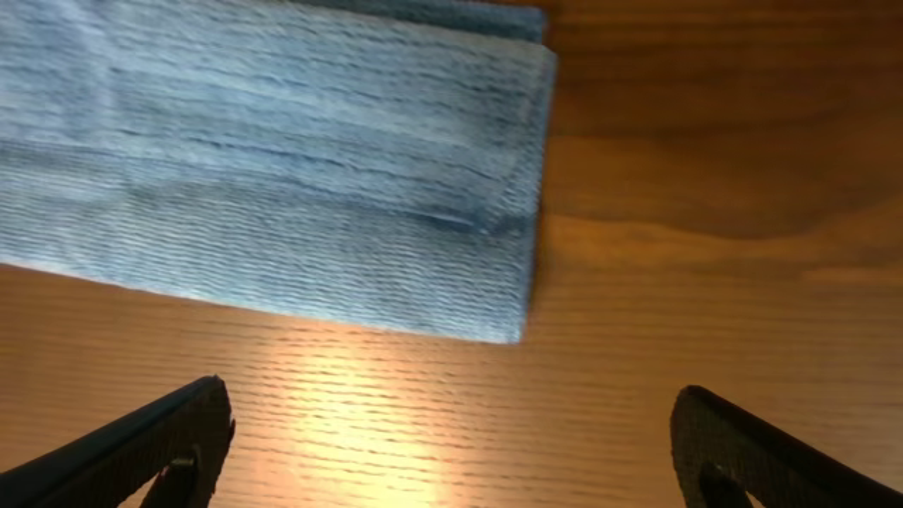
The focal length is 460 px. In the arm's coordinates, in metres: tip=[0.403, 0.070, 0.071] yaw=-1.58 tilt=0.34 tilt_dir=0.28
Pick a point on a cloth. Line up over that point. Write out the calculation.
Cloth: pixel (271, 153)
Spot straight below the gripper: (466, 334)
Offset right in the image ≈ -0.072 m
Offset up in the image ≈ 0.062 m
Image right, in the arm's axes = (cos(yaw), sin(yaw)) = (cos(-1.58), sin(-1.58)) = (-0.009, -1.000)
Image up, in the arm's axes = (-sin(yaw), cos(yaw)) = (1.000, -0.009)
Move = offset right × image right + offset up × image up = -0.072 × (-0.009, -1.000) + 0.062 × (1.000, -0.009) = (0.063, 0.071) m
Target = tip + move = (0.403, 0.070) + (0.063, 0.071) = (0.466, 0.141) m
Length of the move = √(0.063² + 0.071²) = 0.095 m
Lined up already (within 0.02 m)? 0.095 ≥ 0.02, so no
